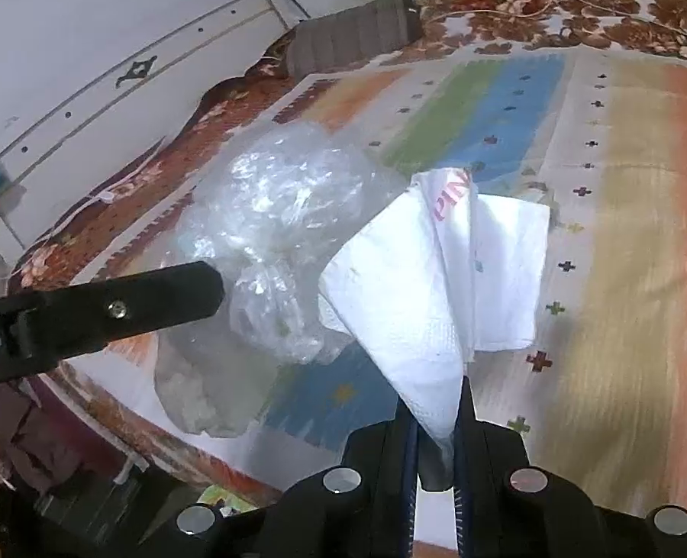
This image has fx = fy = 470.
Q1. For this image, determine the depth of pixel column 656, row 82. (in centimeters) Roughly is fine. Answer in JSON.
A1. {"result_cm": 59}

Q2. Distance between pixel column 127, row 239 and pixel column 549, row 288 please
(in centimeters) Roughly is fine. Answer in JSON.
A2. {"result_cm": 69}

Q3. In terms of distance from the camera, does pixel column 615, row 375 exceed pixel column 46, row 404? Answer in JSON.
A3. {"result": false}

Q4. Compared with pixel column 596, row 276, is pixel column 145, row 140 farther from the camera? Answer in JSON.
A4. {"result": true}

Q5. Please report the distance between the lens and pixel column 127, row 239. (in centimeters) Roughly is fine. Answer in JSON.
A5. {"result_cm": 78}

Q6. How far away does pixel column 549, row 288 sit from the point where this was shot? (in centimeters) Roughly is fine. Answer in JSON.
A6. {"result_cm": 38}

